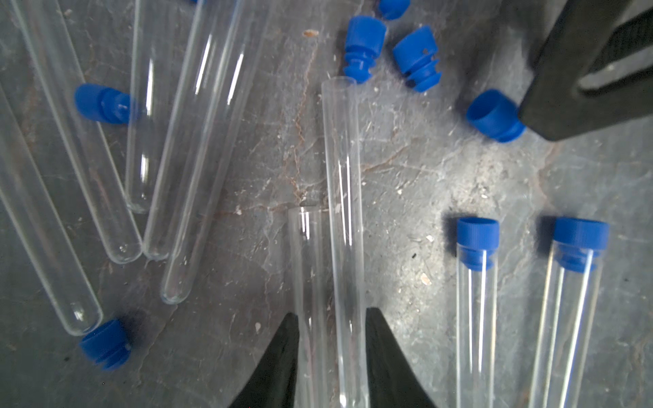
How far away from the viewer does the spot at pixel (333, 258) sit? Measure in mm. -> around 112 mm
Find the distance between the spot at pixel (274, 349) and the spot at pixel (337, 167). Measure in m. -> around 0.071 m
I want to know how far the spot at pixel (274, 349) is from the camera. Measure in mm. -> around 73 mm
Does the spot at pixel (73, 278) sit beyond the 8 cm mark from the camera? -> yes
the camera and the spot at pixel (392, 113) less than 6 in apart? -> yes
